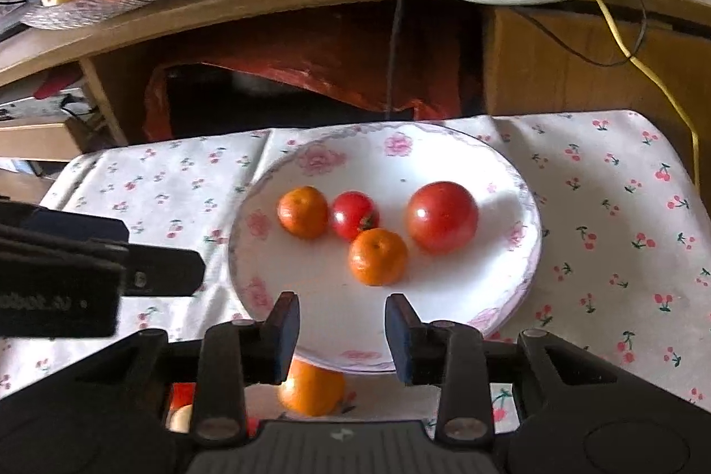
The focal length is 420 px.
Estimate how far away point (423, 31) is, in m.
0.460
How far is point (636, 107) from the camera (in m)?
0.287
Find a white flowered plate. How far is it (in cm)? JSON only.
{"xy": [477, 286], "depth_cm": 21.9}
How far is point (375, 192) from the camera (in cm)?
28.7
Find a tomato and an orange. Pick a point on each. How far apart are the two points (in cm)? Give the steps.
Tomato: pixel (442, 212), depth ≈ 22.1 cm
Orange: pixel (379, 255), depth ≈ 22.3 cm
Offset across the image ≈ 4.1 cm
Depth offset = 22.3 − 22.1 = 0.2 cm
Straight-line distance = √(offset across the image² + depth offset²) = √(4.1² + 0.2²) = 4.1 cm
